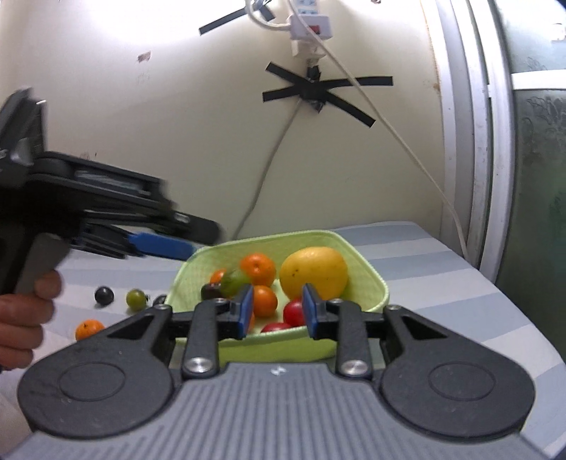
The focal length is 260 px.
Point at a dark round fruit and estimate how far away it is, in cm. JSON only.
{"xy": [103, 294], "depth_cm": 28.7}
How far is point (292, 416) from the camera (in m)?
0.04
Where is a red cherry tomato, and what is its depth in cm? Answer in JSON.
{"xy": [293, 317], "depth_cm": 20.7}
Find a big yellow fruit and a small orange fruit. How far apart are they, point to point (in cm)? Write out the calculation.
Big yellow fruit: pixel (323, 267), depth ≈ 22.0 cm
Small orange fruit: pixel (256, 265), depth ≈ 28.0 cm
Difference in the image plane ≈ 6.1 cm
Depth difference = 28.0 − 22.0 = 6.0 cm
Total distance = √(difference in the image plane² + depth difference²) = √(6.1² + 6.0²) = 8.6 cm
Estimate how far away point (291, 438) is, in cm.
3.6
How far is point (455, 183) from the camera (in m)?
0.41
